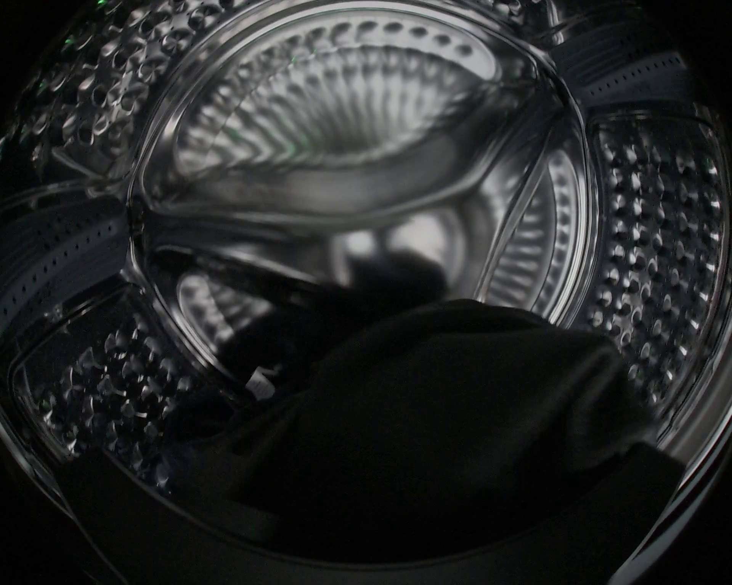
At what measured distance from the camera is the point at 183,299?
5.48 inches
